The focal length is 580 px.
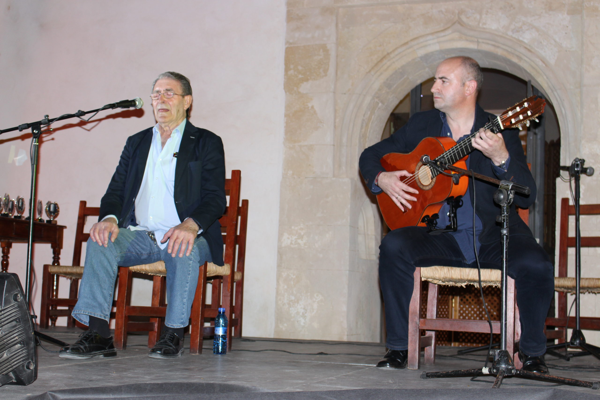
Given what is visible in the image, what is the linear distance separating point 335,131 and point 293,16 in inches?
38.8

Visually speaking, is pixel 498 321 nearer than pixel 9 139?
Yes

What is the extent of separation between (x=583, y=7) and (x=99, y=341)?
365cm

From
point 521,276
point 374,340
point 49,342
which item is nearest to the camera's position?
point 521,276

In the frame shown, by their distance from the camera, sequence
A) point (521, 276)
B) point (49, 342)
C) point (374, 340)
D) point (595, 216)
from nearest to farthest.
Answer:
point (521, 276) → point (49, 342) → point (595, 216) → point (374, 340)

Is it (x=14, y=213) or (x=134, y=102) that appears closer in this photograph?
(x=134, y=102)

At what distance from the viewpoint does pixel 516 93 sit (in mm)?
6965

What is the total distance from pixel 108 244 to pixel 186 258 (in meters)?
0.35

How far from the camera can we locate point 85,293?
8.30ft

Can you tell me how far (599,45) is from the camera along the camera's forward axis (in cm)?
390

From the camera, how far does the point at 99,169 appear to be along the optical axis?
4.88m

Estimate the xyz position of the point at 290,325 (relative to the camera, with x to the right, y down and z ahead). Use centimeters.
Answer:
(-7, 92, 427)

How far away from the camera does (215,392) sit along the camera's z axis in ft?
5.83

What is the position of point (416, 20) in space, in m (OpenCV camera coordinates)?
(0.85, -1.32, 4.30)

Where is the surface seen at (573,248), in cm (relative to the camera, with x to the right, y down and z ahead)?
(179, 32, 384)

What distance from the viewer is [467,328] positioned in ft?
8.23

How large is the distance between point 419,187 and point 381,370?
2.62 feet

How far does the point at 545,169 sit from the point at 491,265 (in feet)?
9.24

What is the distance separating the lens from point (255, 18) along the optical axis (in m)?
4.66

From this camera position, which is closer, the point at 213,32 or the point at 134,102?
the point at 134,102

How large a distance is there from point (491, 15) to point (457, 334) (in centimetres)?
281

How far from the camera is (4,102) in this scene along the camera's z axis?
5.17 m

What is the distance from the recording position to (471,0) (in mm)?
4195
